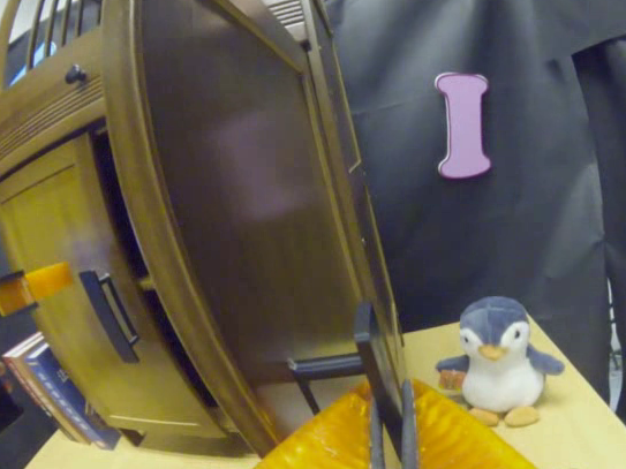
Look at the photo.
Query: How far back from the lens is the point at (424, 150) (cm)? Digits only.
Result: 91.6
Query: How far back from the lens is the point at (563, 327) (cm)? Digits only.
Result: 91.6
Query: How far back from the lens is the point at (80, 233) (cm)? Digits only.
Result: 41.7
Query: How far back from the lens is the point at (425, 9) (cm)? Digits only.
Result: 80.4
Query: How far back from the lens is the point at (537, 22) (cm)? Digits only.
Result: 70.5
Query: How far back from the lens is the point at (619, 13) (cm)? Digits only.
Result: 36.7
